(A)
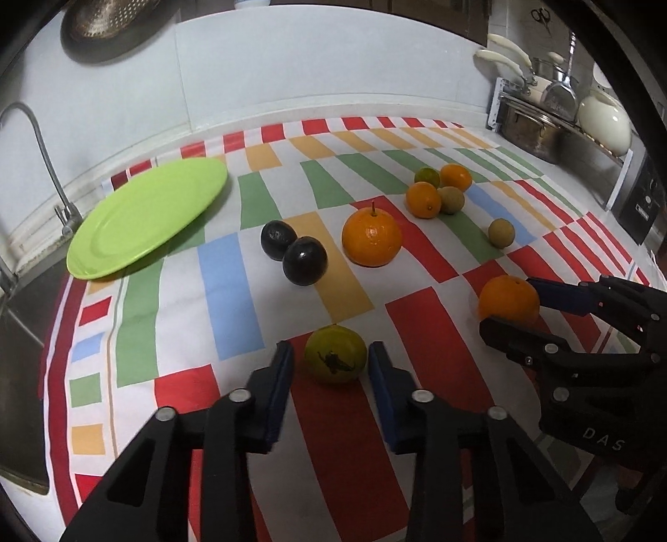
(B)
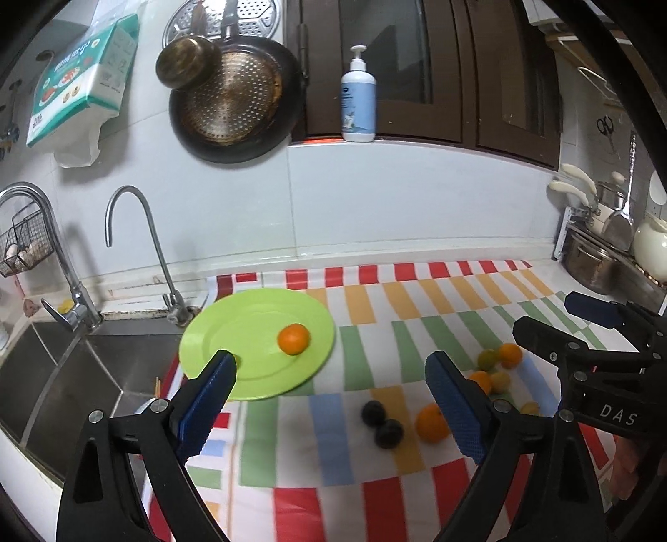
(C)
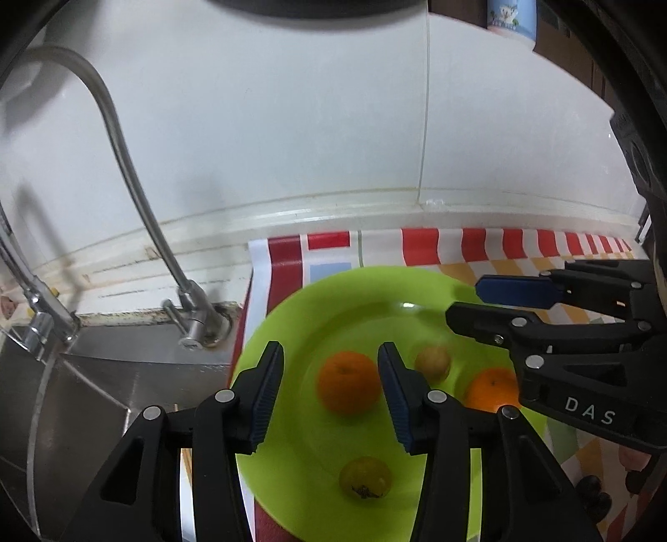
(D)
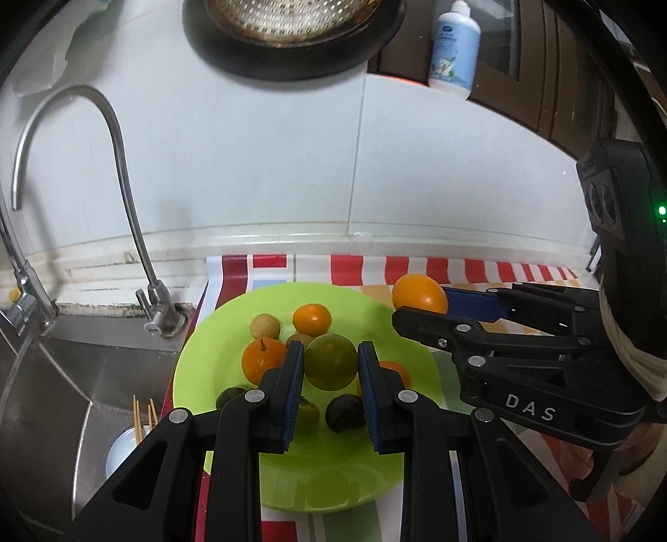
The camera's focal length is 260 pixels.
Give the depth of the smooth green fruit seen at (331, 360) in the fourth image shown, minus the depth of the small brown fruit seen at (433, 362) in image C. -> -3.6 cm
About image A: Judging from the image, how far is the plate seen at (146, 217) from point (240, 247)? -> Approximately 14.4 cm
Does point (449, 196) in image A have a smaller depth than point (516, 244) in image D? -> Yep
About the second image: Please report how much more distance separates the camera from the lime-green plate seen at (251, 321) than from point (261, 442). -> Approximately 16.1 cm
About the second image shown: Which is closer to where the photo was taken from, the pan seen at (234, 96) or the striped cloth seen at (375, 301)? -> The pan
